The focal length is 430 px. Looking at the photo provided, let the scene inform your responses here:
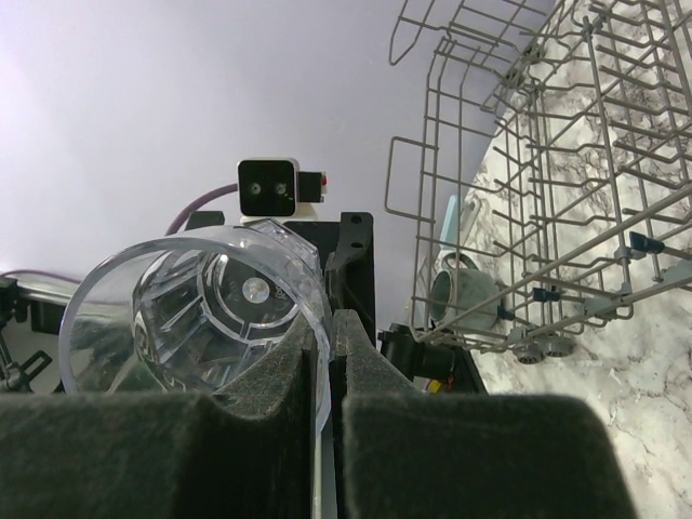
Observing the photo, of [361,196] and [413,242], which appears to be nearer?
[361,196]

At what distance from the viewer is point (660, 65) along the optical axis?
424mm

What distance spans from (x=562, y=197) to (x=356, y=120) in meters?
0.397

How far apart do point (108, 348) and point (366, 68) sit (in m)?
0.698

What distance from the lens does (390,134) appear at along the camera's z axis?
2.614 ft

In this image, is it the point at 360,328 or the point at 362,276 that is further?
the point at 362,276

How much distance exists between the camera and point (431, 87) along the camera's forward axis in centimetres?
75.4

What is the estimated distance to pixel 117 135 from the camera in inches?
30.60

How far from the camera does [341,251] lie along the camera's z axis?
237mm

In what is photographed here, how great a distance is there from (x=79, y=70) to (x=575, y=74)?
0.786m

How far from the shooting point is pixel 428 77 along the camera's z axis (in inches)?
27.56

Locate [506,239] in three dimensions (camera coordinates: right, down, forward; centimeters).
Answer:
(24.2, -3.4, 64.9)

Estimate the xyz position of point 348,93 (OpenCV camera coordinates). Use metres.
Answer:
(0.001, -0.300, 0.758)

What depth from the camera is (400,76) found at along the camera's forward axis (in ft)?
2.446

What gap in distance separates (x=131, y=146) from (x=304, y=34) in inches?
14.94

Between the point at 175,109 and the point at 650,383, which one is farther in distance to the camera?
the point at 175,109

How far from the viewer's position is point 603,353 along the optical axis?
1.392 ft

